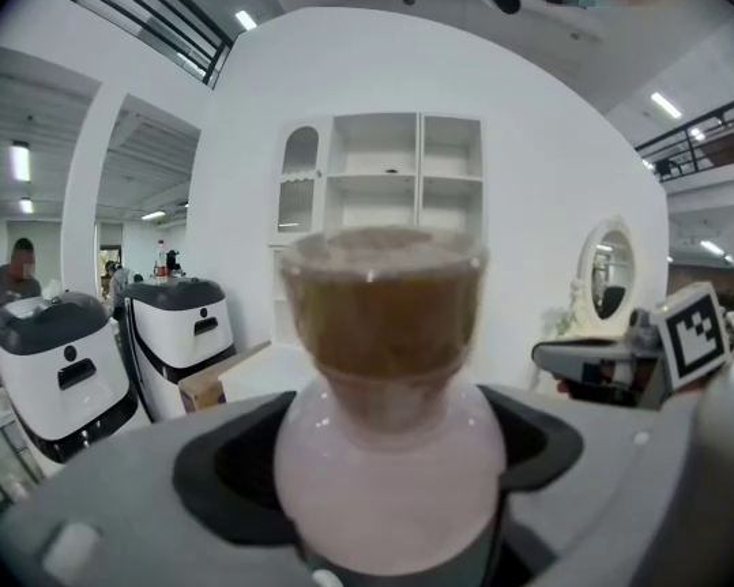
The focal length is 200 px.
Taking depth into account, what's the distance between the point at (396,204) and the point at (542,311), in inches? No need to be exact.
Approximately 38in.

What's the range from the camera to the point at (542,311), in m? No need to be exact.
Around 0.89m.

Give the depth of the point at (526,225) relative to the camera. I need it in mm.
Around 842mm.

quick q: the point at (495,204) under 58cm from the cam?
No.

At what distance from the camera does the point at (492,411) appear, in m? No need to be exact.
About 0.07m from the camera.

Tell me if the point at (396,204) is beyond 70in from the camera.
No.

